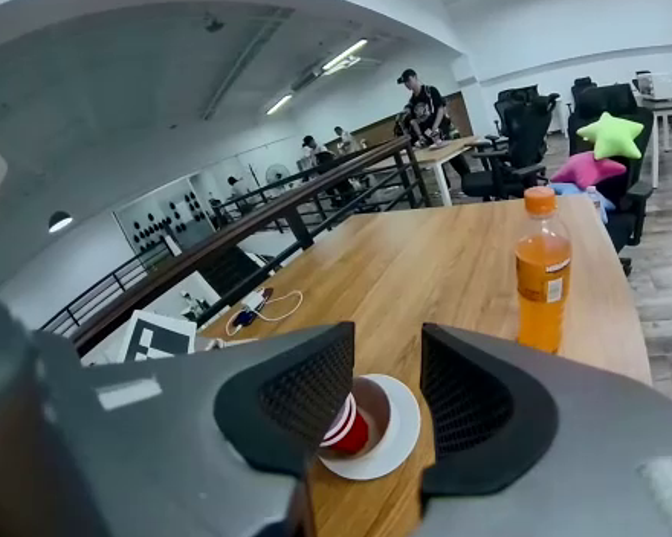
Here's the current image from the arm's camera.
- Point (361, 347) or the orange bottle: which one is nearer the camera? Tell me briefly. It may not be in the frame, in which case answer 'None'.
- Looks like the orange bottle.
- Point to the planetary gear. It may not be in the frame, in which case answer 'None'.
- None
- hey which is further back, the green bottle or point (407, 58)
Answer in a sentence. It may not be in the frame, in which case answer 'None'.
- None
